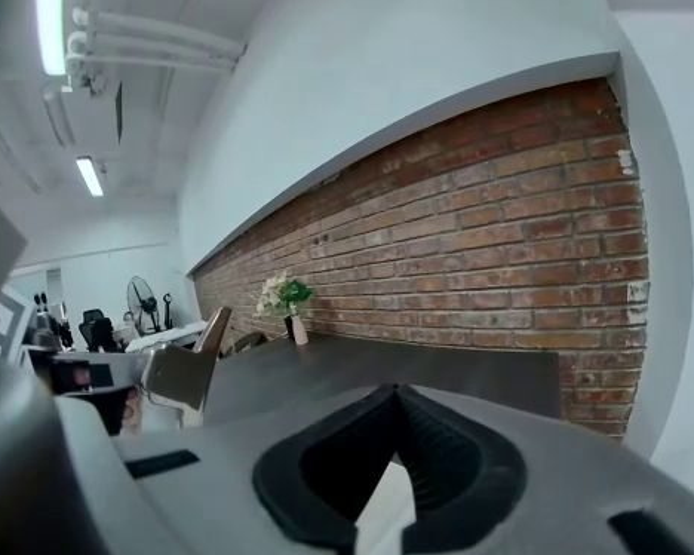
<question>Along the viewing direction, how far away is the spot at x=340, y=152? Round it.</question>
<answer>67 centimeters.</answer>
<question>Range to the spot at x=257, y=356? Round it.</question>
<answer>94 centimeters.</answer>
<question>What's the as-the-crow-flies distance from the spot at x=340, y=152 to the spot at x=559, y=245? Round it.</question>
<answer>68 centimeters.</answer>
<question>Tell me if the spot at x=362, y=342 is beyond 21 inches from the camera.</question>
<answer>Yes.</answer>
